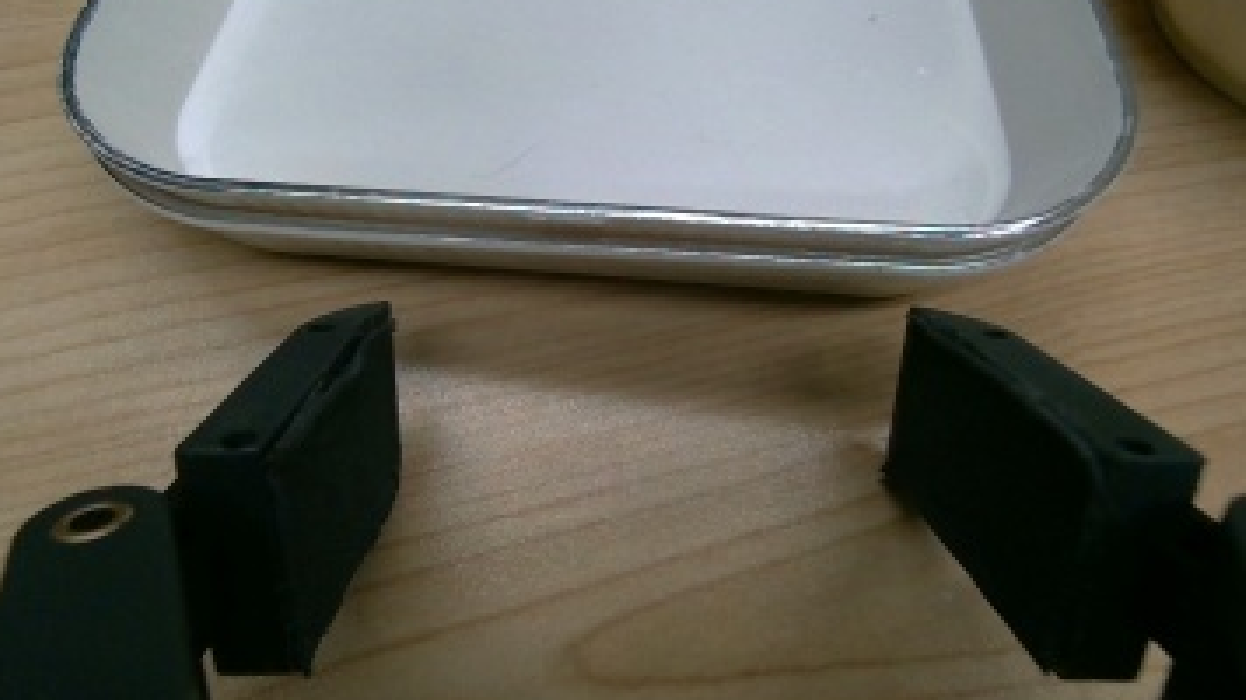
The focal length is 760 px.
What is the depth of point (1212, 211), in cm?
12.8
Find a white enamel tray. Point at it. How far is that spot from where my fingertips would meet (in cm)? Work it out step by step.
Where the fingertips would meet: pixel (639, 362), depth ≈ 11.4 cm
White enamel tray: pixel (750, 89), depth ≈ 13.2 cm
Ahead = object depth - fingertip depth = 13.2 - 11.4 = 1.8 cm
Right of the fingertips ≈ 2.1 cm
Down from the fingertips ≈ -4.6 cm
Straight-line distance = √(ahead² + right² + down²) = √(1.8² + 2.1² + (-4.6)²) = 5.4 cm
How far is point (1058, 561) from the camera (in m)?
0.064
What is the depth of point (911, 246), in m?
0.094
